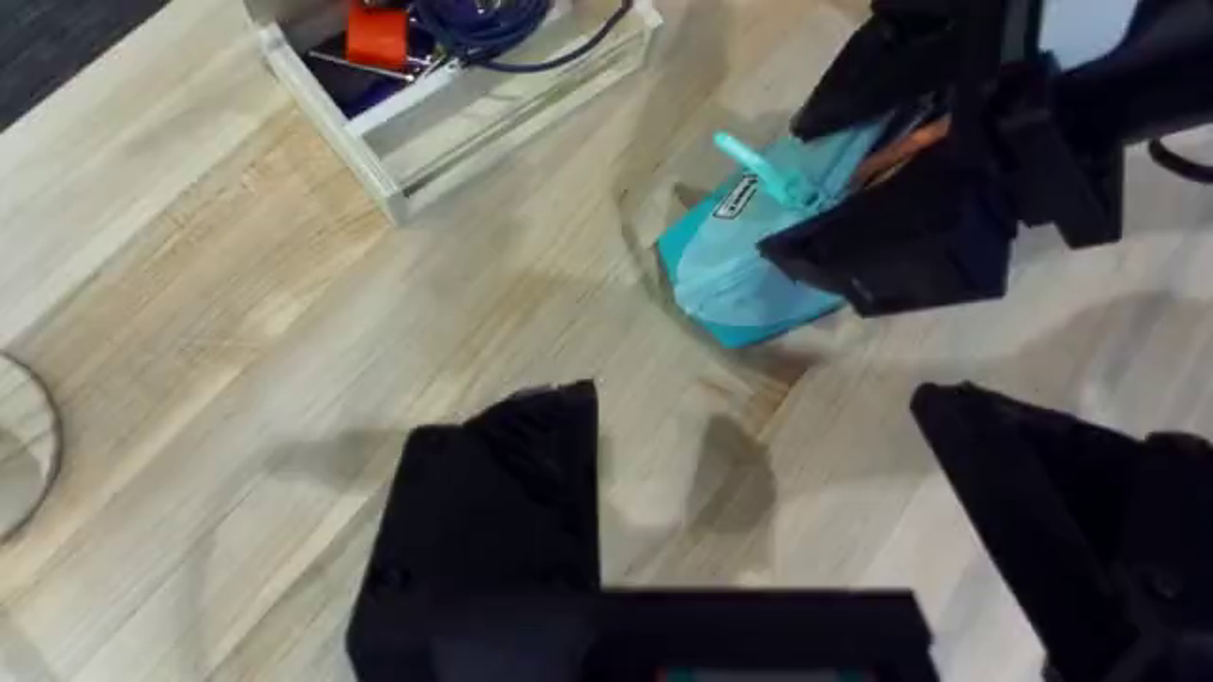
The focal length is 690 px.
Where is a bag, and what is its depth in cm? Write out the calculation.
Pixel: (743, 285)
Edges: (729, 348), (787, 136)
Span in pixels = √((787 - 729)² + (348 - 136)²) = 220 px
True span ≈ 11.6 cm
Depth = focal length × true span / span in pixels = 690 × 11.6 / 220 = 36.4 cm
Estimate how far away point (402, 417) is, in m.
0.36
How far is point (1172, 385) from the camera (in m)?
0.43
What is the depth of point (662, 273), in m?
0.39
